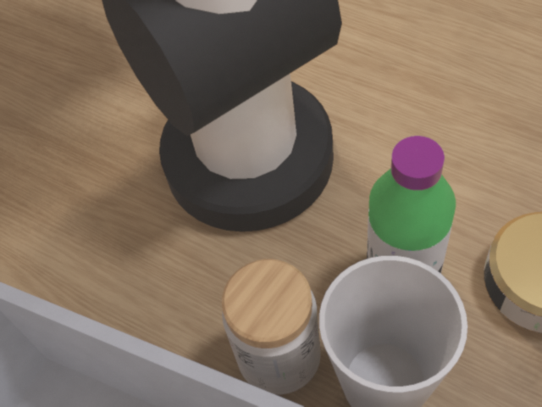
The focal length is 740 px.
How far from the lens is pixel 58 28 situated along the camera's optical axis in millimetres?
740

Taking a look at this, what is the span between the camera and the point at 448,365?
0.41m

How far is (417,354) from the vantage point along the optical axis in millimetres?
514

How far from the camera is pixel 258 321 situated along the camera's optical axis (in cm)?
44.4

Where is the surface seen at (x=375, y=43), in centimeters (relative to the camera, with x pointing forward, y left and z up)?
(69.0, -9.8, 14.9)

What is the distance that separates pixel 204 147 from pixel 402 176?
0.616 ft

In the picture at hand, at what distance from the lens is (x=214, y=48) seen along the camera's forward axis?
0.44m

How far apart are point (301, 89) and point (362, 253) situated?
0.15 m

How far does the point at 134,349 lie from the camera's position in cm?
42.0

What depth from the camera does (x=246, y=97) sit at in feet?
1.58

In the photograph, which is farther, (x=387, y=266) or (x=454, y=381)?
(x=454, y=381)

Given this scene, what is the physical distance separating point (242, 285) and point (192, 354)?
11.2 cm

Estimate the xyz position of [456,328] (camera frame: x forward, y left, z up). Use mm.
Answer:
(432, -109, -73)

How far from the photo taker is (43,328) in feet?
1.53

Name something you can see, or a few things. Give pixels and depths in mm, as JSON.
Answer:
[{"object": "cup", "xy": [392, 331], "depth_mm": 513}, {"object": "jar", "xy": [272, 326], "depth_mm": 441}, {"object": "bottle", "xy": [412, 205], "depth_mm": 440}]

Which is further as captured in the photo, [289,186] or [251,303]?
[289,186]

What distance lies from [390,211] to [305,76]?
261 mm

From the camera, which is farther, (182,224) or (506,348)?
(182,224)
